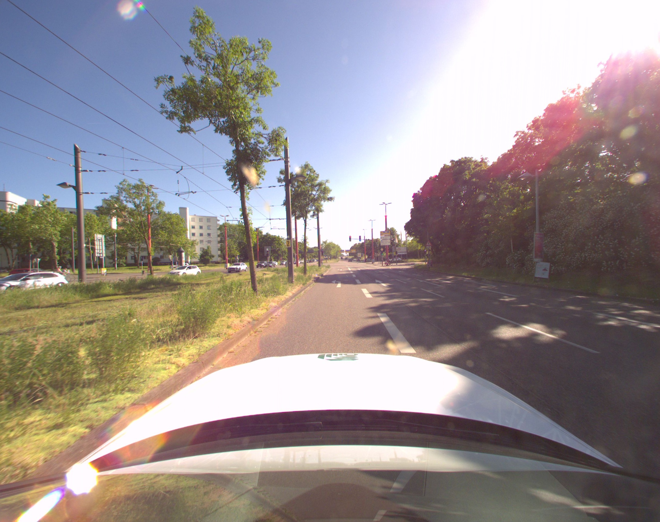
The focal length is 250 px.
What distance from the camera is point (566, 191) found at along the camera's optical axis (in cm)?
2003

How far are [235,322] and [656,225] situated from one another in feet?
59.4

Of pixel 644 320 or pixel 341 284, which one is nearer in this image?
pixel 644 320

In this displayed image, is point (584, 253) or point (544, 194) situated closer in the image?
point (584, 253)

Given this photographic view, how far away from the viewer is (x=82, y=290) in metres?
10.6

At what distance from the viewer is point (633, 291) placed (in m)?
9.42

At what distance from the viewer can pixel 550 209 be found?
19.8m

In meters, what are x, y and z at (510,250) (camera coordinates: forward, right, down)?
(21.88, 15.63, -0.79)

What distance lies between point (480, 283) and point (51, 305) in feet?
63.9

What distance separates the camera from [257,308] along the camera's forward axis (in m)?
6.88

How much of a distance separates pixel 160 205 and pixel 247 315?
18751 mm

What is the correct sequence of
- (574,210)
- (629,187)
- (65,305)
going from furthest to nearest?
(574,210) > (629,187) > (65,305)

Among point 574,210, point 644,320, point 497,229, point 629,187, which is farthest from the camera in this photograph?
point 497,229

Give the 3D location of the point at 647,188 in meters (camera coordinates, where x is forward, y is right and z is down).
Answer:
(12.89, 16.31, -3.63)

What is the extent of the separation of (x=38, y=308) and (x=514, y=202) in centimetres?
3011

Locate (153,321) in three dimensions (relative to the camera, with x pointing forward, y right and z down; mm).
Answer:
(5444, -3993, 1339)

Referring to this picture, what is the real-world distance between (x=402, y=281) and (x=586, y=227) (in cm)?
1117

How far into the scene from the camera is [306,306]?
26.5 feet

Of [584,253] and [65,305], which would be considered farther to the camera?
[584,253]

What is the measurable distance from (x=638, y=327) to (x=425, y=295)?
226 inches

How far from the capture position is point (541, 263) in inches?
538

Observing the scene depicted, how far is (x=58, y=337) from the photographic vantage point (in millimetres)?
2725

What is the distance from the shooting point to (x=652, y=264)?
11803 mm
